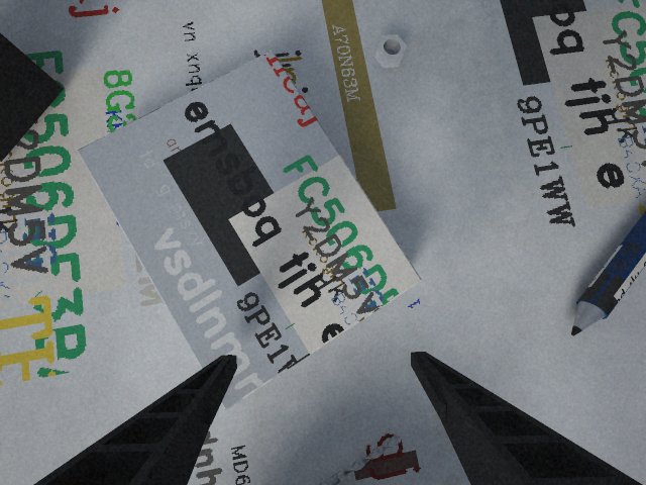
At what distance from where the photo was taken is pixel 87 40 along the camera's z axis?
16.5 centimetres

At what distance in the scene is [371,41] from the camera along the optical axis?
0.17 m

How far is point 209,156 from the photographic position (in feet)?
0.46

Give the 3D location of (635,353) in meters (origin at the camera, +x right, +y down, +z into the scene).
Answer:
(0.144, 0.051, 0.161)

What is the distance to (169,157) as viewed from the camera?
13.8 centimetres

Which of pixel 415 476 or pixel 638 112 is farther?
pixel 638 112

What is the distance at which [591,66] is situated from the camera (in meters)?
0.18

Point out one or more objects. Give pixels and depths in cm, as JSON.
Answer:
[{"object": "nut", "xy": [391, 44], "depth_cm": 17.2}, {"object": "box", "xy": [248, 222], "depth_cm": 13.6}]

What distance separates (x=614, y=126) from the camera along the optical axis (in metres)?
0.18

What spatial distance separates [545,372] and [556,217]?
72mm

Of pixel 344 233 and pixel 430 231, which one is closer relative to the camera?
pixel 344 233

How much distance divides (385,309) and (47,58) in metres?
0.19

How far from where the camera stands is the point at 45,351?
0.473 feet

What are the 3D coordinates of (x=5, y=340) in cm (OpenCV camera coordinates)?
(-13.1, 4.0, 14.4)

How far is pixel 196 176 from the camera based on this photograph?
0.451ft

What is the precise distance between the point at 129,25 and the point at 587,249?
0.24m

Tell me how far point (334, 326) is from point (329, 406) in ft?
0.13

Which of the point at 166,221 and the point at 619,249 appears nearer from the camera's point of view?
the point at 166,221
